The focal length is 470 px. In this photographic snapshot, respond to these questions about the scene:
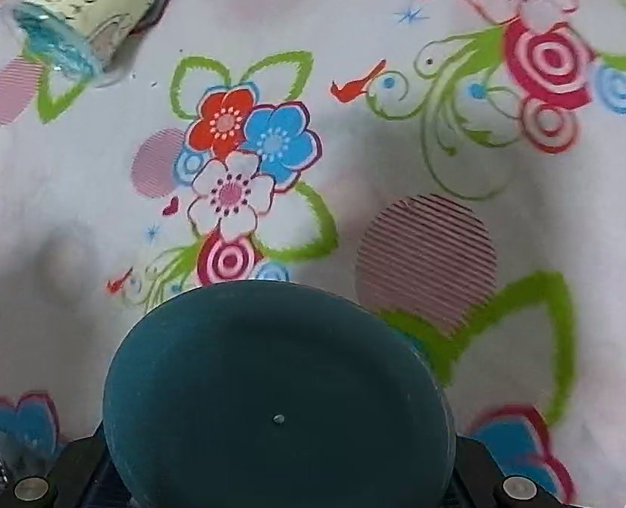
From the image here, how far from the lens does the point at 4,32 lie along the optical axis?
283 millimetres

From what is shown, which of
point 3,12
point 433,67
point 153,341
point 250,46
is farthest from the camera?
point 3,12

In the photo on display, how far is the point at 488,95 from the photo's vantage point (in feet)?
0.642

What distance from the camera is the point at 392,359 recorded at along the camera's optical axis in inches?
3.19

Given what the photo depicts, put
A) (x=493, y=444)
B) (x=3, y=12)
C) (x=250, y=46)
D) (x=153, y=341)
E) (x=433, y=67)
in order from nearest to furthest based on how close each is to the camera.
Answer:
(x=153, y=341) → (x=493, y=444) → (x=433, y=67) → (x=250, y=46) → (x=3, y=12)

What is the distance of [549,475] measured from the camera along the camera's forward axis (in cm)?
15.8

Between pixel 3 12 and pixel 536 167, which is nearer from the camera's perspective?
pixel 536 167

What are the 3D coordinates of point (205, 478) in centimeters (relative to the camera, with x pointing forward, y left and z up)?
(7.0, 1.8, -3.8)

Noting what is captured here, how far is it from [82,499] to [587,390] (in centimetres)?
18.1

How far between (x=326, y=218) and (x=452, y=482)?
13.3cm

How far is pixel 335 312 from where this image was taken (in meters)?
0.083

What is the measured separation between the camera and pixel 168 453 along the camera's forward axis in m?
0.071

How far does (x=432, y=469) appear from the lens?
75 mm

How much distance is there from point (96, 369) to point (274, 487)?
16.7cm

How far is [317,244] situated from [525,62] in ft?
0.441

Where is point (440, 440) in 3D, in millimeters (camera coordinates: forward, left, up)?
(77, -24, -33)

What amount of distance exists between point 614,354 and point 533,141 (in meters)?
0.098

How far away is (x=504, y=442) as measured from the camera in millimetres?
165

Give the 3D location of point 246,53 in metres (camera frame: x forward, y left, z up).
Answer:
(0.226, 0.033, 0.105)

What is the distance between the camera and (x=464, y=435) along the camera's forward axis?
6.66 inches

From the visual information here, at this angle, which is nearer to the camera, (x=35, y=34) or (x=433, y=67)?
(x=433, y=67)

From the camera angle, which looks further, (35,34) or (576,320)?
(35,34)

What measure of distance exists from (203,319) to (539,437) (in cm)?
15.1
